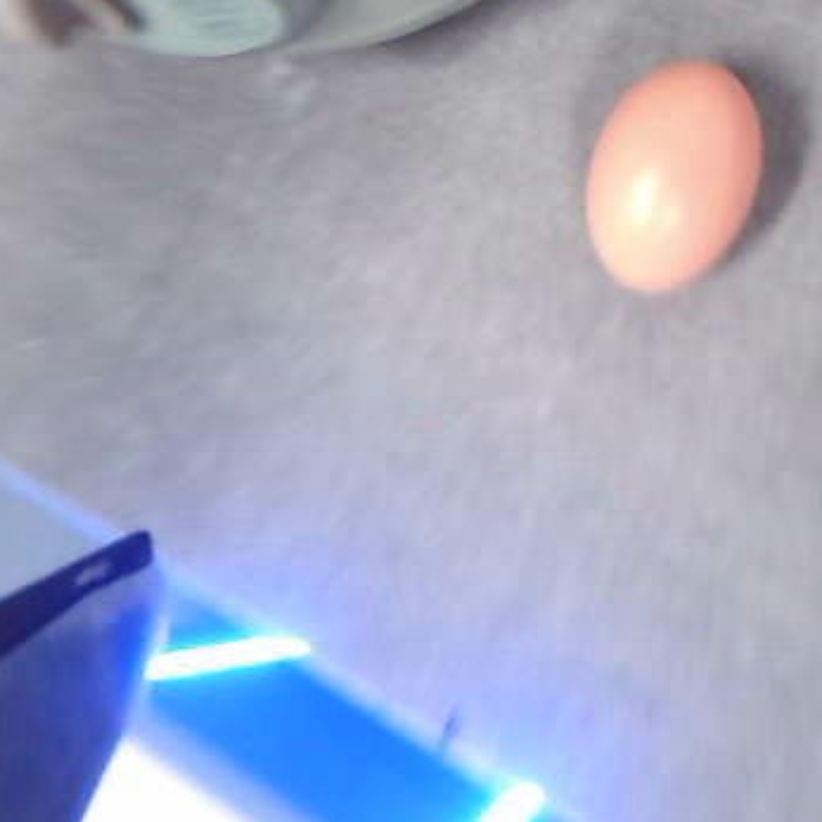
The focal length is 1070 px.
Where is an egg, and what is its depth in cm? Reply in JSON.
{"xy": [673, 174], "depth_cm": 26.4}
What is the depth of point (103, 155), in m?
0.355
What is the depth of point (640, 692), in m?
0.291
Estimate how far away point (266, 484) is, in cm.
32.8
